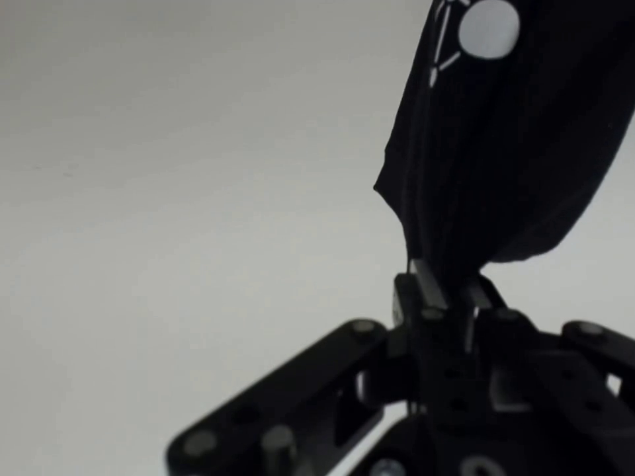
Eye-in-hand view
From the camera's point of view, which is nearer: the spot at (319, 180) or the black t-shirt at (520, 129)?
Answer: the black t-shirt at (520, 129)
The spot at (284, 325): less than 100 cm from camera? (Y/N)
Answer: Y
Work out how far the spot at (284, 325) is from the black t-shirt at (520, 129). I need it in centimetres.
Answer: approximately 65.7 cm
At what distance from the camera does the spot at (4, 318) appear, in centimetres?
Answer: approximately 93.3 cm
